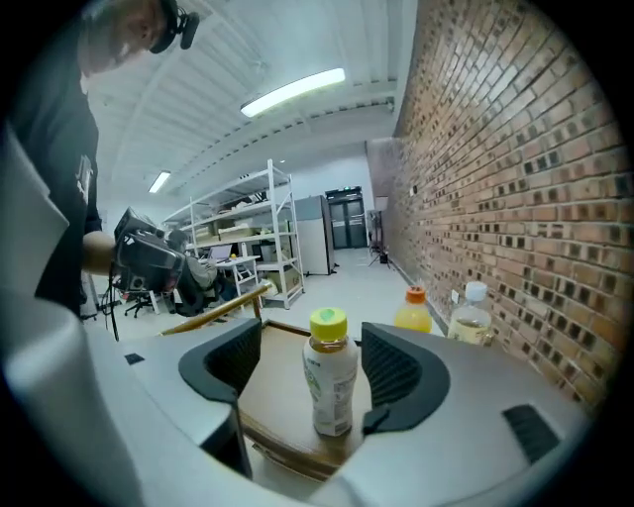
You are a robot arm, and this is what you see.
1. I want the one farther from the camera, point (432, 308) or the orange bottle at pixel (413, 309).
Point (432, 308) lies farther out.
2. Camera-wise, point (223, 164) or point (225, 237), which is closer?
The nearer one is point (225, 237).
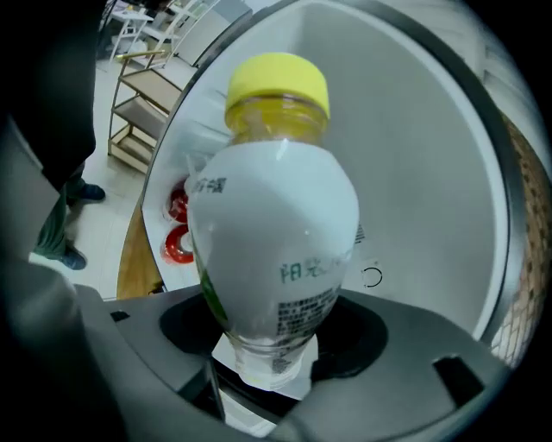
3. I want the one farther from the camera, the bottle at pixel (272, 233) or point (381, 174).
Point (381, 174) lies farther out.
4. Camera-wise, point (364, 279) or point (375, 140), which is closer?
The nearer one is point (375, 140).
